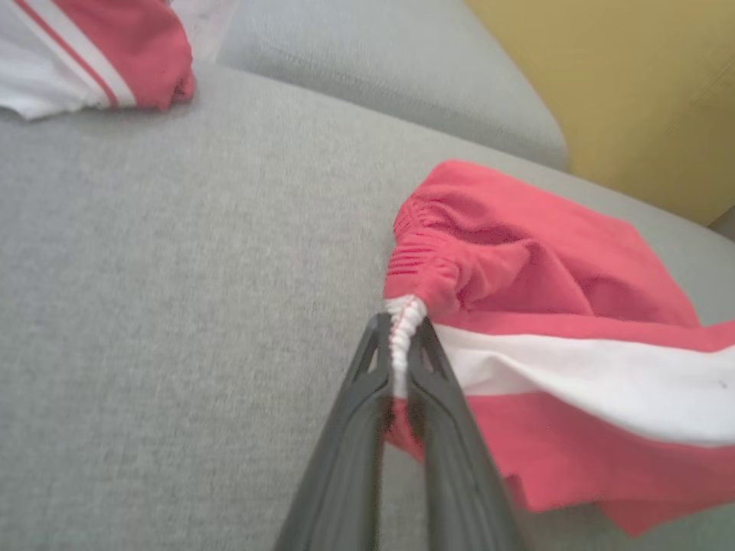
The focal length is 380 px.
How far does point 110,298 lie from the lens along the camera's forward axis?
0.496 feet

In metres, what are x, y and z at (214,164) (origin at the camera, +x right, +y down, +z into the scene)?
(-0.085, -0.062, 0.219)

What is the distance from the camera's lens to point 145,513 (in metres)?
0.115

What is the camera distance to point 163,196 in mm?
192

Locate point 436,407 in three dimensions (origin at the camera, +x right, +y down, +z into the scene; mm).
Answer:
(14, 26, 72)

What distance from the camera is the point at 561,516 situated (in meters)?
0.148

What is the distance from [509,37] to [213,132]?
964 mm

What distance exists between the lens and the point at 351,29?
1.711ft

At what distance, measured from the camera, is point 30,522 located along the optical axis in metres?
0.106

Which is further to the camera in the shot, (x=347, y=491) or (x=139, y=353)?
(x=139, y=353)

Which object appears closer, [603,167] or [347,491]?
[347,491]

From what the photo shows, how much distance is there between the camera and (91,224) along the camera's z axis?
170mm

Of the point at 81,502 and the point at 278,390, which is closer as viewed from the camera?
the point at 81,502

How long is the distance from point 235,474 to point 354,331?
0.074 m

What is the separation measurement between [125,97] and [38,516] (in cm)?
20.2

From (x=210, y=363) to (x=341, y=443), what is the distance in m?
0.099

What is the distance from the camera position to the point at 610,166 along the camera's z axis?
602mm
